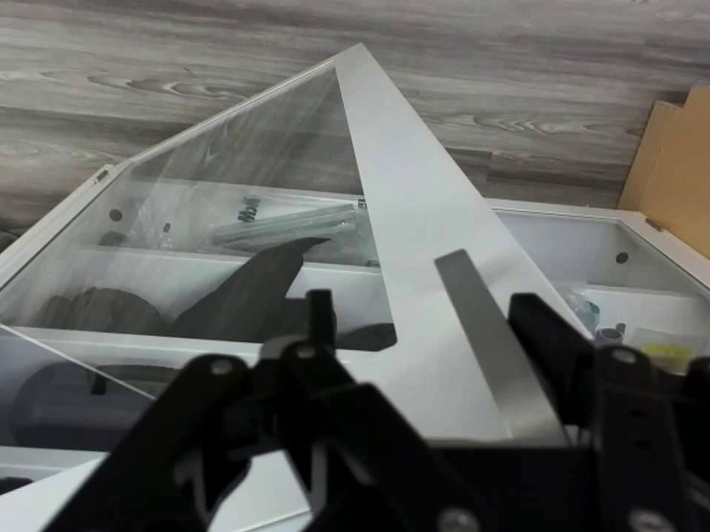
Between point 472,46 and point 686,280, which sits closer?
point 686,280

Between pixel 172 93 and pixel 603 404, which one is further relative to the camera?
pixel 172 93

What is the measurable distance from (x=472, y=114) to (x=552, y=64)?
0.208m

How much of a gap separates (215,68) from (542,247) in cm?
88.8

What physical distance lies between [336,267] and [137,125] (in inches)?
26.37

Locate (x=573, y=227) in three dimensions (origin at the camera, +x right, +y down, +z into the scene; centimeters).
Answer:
(52.5, -9.4, 134.4)

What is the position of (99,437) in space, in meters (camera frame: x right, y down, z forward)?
(-0.304, 0.205, 0.628)

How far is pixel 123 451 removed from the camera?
3.49 inches

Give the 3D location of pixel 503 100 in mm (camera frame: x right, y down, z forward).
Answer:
(353, -396, 1325)

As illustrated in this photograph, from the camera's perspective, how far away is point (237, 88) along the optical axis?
1.262 meters

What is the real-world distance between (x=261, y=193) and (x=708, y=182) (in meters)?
0.949

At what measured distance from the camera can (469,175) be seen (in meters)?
1.406

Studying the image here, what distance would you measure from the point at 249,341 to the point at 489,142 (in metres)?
0.853

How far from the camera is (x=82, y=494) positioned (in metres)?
0.080

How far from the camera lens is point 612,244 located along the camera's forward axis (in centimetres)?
136.8

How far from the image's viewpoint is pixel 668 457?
88 millimetres

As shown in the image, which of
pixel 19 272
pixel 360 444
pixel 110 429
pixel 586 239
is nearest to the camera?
pixel 360 444

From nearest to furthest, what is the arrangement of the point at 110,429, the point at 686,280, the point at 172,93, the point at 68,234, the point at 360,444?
the point at 360,444 < the point at 110,429 < the point at 68,234 < the point at 686,280 < the point at 172,93

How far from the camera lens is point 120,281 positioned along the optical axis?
0.948 m

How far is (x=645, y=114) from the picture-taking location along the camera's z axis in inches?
53.93

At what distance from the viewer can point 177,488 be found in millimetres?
83

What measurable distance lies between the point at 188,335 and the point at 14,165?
0.852 metres

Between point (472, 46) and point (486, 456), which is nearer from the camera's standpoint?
point (486, 456)
